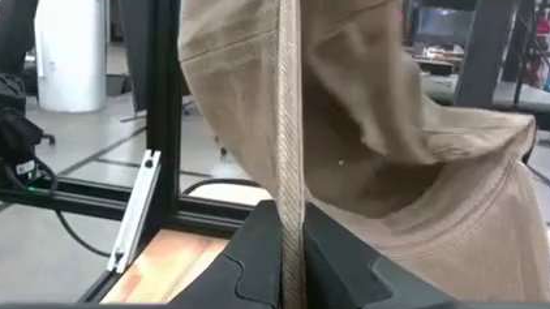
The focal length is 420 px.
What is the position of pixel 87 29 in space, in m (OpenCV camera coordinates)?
(-1.781, -1.191, 3.864)

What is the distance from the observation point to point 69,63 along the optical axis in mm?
3885

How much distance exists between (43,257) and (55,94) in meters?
2.569

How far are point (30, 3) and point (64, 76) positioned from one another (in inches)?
149.59

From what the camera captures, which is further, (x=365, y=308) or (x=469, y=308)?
(x=365, y=308)

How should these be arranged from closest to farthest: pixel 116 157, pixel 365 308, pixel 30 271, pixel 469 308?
pixel 469 308 → pixel 365 308 → pixel 30 271 → pixel 116 157

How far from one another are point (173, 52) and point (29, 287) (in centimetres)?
163.1

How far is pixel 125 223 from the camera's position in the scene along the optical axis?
1.588ft

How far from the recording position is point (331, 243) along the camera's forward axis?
8.1cm

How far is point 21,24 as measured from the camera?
0.557m

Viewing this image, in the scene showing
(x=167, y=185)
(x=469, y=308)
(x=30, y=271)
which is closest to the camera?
(x=469, y=308)

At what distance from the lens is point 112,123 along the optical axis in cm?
407.5

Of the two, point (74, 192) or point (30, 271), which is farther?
point (30, 271)

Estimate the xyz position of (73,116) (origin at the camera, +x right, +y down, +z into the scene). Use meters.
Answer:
(-2.074, -0.389, 4.198)

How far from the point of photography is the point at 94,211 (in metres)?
0.566

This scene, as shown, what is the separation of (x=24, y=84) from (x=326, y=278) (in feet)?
2.120

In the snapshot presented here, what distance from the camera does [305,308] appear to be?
8.8 cm

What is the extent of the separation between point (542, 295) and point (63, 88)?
4424mm

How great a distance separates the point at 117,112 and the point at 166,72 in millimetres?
4300

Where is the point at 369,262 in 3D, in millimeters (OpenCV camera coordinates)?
(16, 18, 72)

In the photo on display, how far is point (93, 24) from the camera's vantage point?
3.876 metres

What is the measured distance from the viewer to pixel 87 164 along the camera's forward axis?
3024mm
